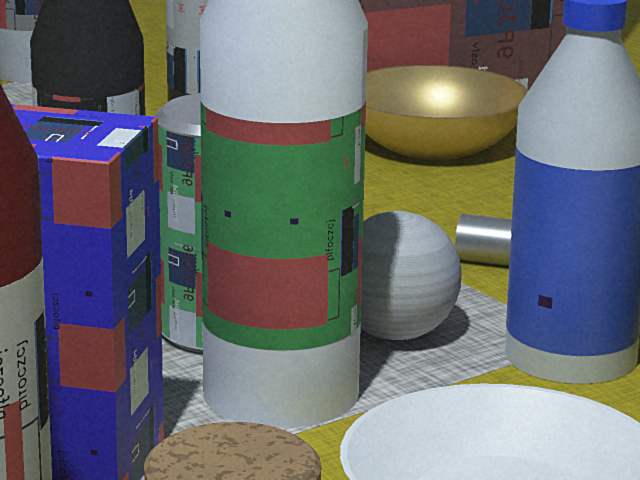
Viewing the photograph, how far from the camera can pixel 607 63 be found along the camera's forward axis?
881 millimetres

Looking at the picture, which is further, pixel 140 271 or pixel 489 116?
pixel 489 116

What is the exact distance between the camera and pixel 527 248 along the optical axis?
912mm

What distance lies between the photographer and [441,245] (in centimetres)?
94.3

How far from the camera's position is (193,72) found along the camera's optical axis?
1315mm

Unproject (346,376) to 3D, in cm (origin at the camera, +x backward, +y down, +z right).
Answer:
(-88.2, 6.5, 1.3)

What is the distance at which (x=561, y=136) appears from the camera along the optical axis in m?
0.88

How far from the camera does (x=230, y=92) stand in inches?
32.36

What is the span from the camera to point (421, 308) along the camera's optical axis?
93.6cm

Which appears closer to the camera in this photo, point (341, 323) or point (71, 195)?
point (71, 195)

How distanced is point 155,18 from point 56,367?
831mm

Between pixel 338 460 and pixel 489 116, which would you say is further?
pixel 489 116

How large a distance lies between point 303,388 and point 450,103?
475 mm

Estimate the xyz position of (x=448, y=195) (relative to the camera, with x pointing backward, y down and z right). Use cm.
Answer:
(-117.6, -2.8, 8.1)

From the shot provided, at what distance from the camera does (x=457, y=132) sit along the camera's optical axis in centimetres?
120.0

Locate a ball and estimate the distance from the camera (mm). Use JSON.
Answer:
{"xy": [406, 275], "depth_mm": 930}

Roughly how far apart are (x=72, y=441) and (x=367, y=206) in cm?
40.3

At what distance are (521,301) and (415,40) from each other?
42.7cm

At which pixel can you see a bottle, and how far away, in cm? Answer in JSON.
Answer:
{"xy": [578, 207], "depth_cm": 89.0}
